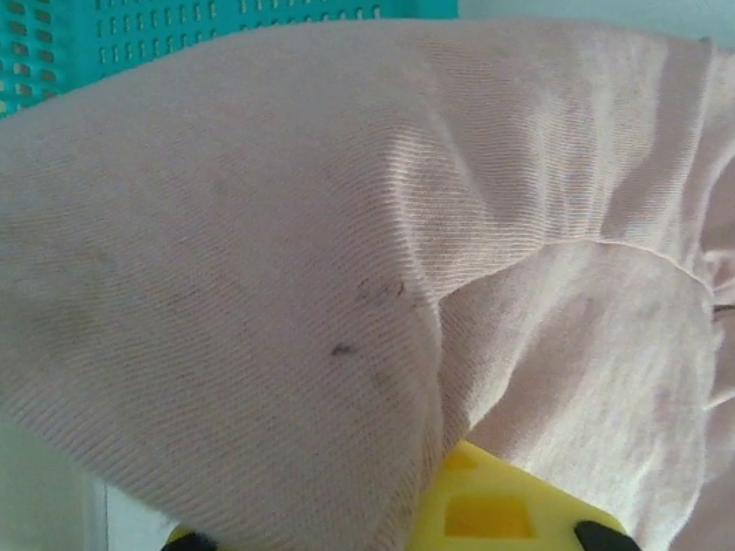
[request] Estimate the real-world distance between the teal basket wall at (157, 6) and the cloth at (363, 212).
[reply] The distance is about 284 millimetres.
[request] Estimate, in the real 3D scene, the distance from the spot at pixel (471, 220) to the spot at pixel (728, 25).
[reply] ~217 millimetres
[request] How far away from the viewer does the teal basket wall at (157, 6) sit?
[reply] Around 294 millimetres.
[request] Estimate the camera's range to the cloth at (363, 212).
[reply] Estimated at 73 millimetres.
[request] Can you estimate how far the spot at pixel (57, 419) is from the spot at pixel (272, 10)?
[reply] My estimate is 265 millimetres.
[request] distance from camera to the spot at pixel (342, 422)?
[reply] I'd estimate 62 millimetres.
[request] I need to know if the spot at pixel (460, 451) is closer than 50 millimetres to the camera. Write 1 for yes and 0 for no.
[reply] 0
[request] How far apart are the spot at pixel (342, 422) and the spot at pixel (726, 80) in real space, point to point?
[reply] ~223 millimetres
